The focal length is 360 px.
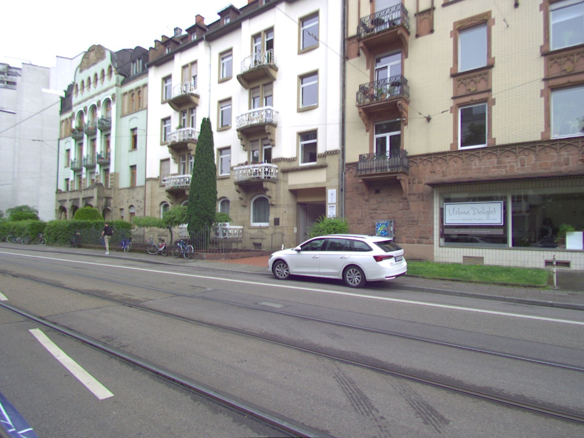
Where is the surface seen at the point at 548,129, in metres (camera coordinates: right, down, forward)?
(10.24, -3.46, 14.76)

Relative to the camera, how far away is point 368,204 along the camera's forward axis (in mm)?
19314

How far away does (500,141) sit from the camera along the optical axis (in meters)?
15.8

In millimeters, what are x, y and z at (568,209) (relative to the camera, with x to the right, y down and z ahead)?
(14001, -479, 18786)

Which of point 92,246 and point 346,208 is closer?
point 346,208

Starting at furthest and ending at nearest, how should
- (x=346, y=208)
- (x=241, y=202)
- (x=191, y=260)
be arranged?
(x=241, y=202) → (x=346, y=208) → (x=191, y=260)

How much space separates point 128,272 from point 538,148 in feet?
54.6

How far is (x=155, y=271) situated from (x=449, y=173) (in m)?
13.4

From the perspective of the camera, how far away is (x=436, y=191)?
1725 centimetres

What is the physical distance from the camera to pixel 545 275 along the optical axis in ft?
37.6

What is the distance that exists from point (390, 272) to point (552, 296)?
3.92 metres

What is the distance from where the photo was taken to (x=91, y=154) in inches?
1525

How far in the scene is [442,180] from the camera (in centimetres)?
1617

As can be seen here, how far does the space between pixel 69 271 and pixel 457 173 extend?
53.7 ft

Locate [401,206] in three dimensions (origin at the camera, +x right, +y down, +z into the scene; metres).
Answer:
(5.44, -0.59, 18.21)

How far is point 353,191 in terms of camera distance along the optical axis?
19.9 metres

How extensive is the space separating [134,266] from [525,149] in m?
16.9

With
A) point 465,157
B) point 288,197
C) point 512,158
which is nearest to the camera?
point 512,158

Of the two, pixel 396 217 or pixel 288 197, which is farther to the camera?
pixel 288 197

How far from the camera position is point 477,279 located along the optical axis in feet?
36.4

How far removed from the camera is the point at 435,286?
1061cm

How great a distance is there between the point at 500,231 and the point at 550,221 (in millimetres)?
5677

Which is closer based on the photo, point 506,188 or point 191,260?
point 506,188
